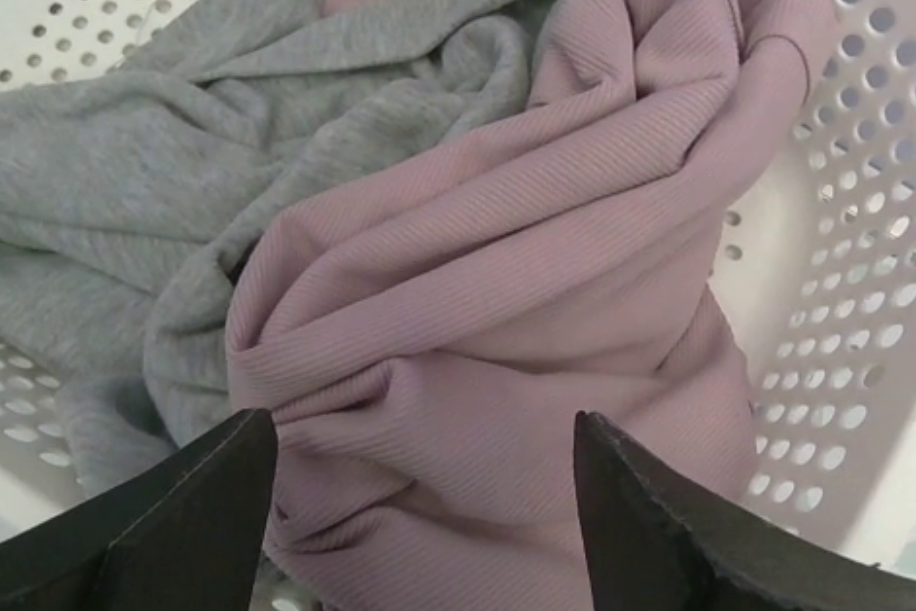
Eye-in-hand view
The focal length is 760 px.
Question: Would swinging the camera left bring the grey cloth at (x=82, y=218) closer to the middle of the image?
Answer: Yes.

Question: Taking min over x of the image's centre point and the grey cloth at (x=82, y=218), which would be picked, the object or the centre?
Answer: The object.

